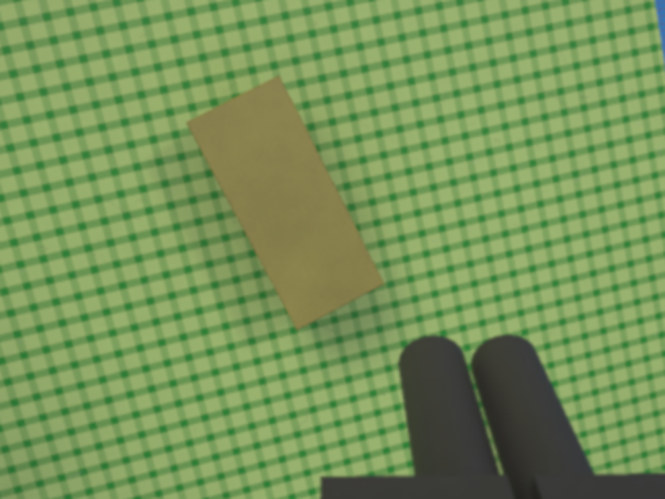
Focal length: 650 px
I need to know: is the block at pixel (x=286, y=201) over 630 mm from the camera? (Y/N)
N
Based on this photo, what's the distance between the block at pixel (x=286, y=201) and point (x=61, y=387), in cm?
14.3 cm
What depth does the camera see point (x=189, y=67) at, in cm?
29.9 cm
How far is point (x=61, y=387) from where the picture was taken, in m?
0.307 m
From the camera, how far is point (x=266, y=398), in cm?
32.0 cm
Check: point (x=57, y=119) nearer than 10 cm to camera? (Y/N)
N
